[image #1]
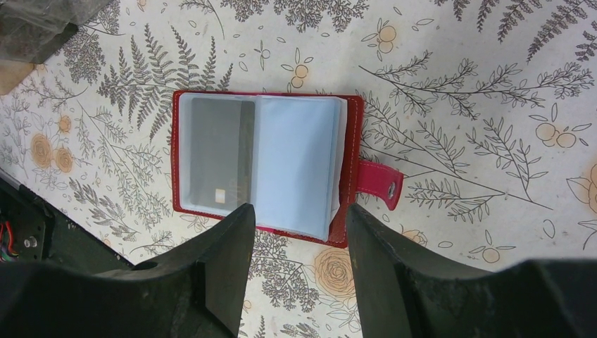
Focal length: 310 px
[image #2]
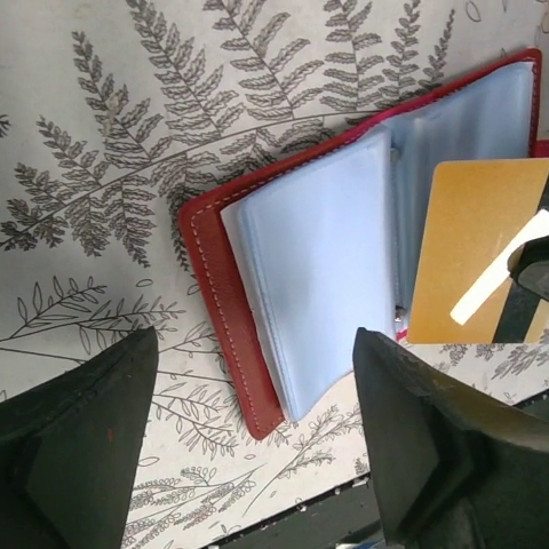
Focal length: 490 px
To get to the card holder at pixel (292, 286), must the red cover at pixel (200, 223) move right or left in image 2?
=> Right
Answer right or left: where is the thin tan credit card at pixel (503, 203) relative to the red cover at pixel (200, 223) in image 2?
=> Right
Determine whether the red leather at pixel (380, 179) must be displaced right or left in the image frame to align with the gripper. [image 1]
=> Left
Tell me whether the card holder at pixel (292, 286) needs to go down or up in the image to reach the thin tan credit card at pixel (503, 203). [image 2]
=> Up
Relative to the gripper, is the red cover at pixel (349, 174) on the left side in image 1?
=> Nope
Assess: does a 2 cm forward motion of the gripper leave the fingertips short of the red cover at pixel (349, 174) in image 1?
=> Yep
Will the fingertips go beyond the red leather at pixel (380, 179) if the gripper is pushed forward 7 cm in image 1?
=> Yep
